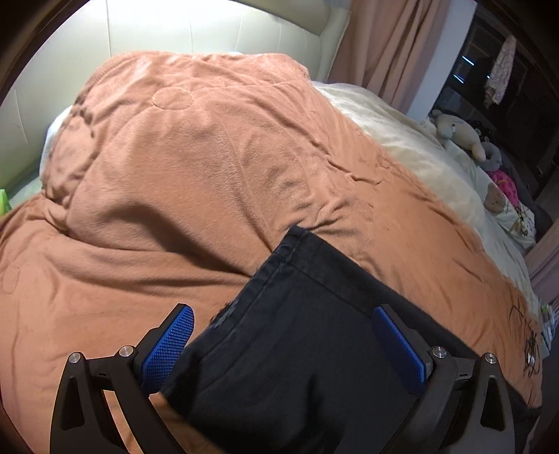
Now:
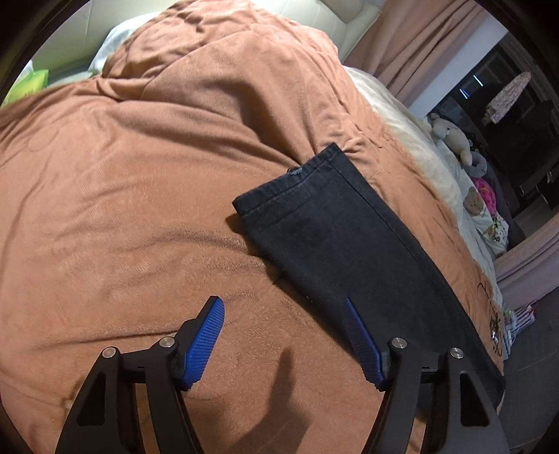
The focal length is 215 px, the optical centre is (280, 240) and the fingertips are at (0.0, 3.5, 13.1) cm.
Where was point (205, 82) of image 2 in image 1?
[102, 216]
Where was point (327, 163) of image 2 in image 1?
[285, 266]
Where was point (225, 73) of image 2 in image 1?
[115, 199]
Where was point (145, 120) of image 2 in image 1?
[72, 267]
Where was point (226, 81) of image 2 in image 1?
[120, 209]
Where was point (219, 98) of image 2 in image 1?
[122, 230]
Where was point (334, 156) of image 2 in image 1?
[295, 250]
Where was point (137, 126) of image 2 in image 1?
[70, 273]
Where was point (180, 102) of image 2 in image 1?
[92, 242]
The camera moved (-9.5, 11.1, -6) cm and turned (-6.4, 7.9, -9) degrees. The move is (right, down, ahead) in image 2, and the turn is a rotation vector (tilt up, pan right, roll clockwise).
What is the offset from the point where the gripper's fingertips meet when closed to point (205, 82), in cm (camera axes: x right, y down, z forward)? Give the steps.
Match in image 1: (102, 216)
Lens distortion: too large to triangulate
Depth by eye ~ 18.2 cm
Right of the camera ~ -8.4 cm
Down from the camera ~ -17.7 cm
From the fingertips = (right, down, depth) - fingertips = (-8.4, -17.7, 18.2) - (0.0, 3.5, 13.1) = (-8.4, -21.2, 5.1) cm
Between the fingers? no
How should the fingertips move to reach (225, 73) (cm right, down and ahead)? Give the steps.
Match in image 1: (115, 199)
Lens distortion: too large to triangulate
Depth by eye ~ 18.2 cm
Right of the camera ~ -6.3 cm
Down from the camera ~ -18.8 cm
From the fingertips = (right, down, depth) - fingertips = (-6.3, -18.8, 18.2) - (0.0, 3.5, 13.1) = (-6.3, -22.3, 5.1) cm
Between the fingers? no
